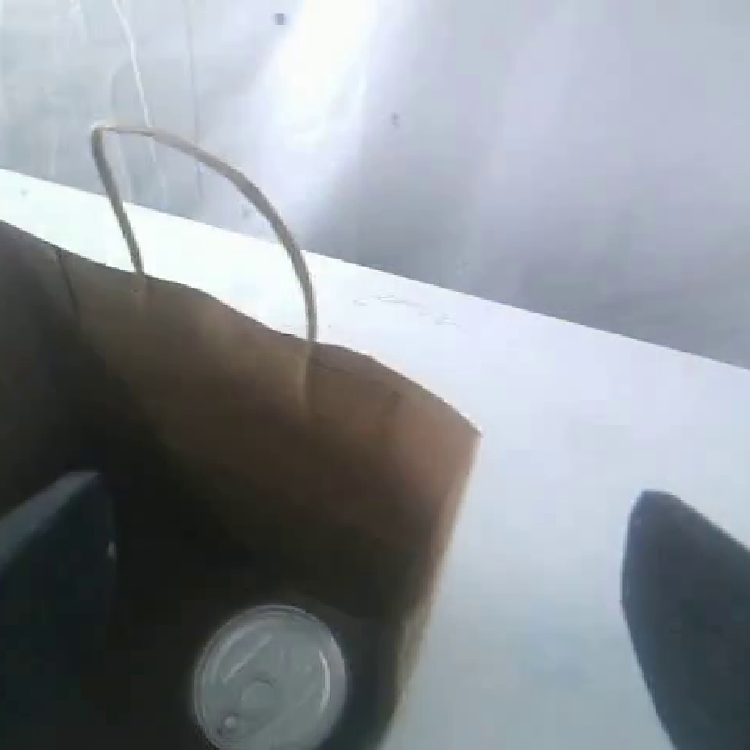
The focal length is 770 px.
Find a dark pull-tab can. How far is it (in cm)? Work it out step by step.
Location: (269, 680)
Edges: (192, 676), (346, 676)
Size in pixels = 346 - 192 = 154 px
Real size ~ 8.9 cm
Distance from the camera = focal length * real size / size in pixels = 770 * 8.9 / 154 = 44.5 cm
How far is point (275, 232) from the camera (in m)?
0.783
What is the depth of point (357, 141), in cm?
67.8
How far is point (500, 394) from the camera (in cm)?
62.5
